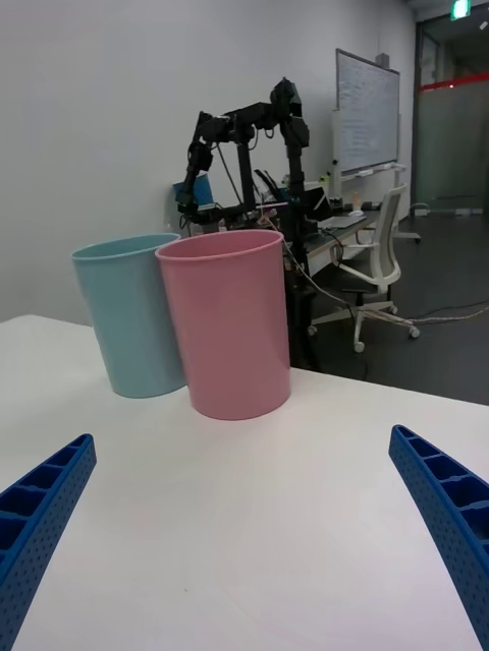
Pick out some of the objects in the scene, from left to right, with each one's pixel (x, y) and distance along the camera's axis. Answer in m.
- light blue plastic cup: [121, 284], 0.537 m
- pink plastic cup: [226, 294], 0.455 m
- whiteboard: [368, 94], 3.537 m
- white office chair: [385, 270], 2.405 m

